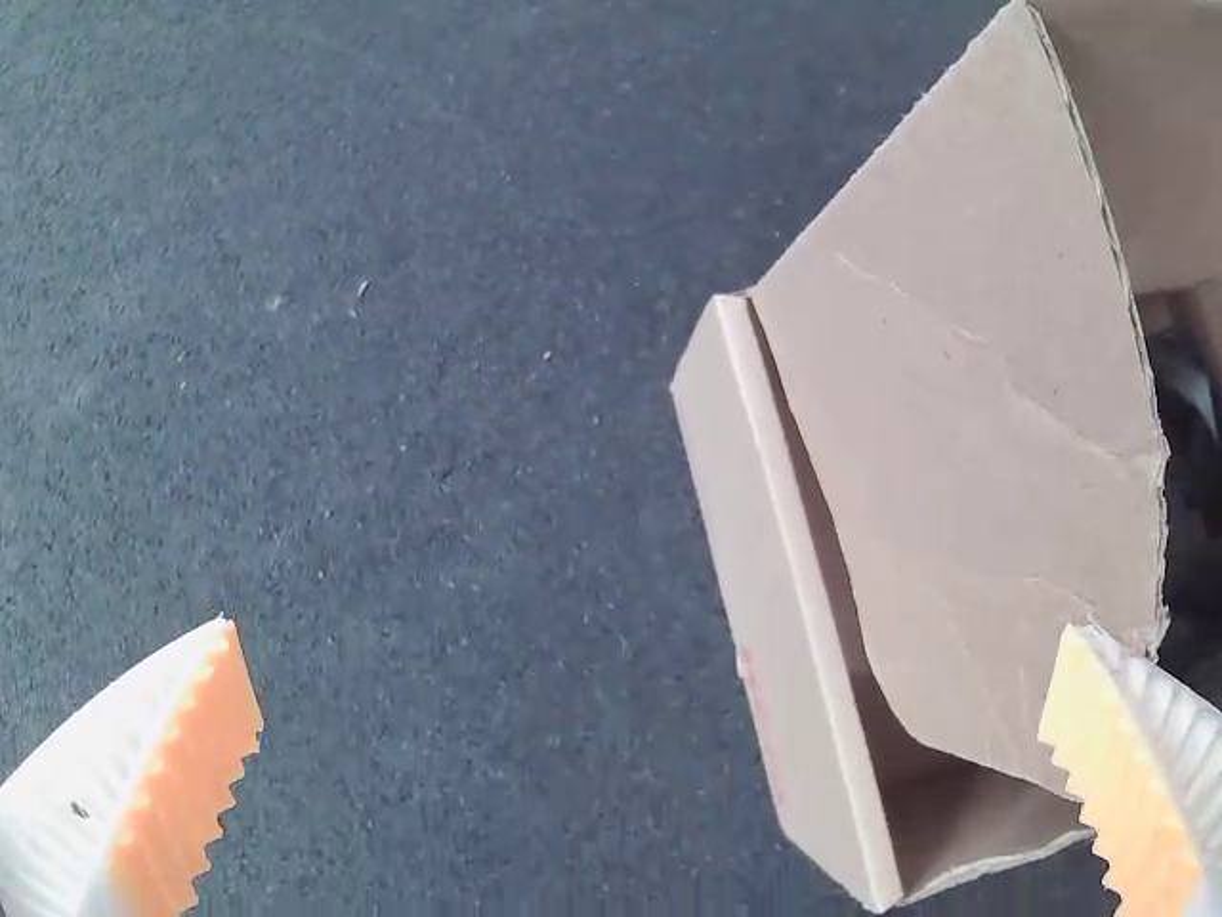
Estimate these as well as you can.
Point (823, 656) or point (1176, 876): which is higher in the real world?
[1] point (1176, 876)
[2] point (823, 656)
[1] point (1176, 876)

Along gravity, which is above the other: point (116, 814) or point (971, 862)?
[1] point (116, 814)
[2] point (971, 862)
[1] point (116, 814)

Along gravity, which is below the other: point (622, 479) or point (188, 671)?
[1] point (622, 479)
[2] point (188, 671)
[1] point (622, 479)

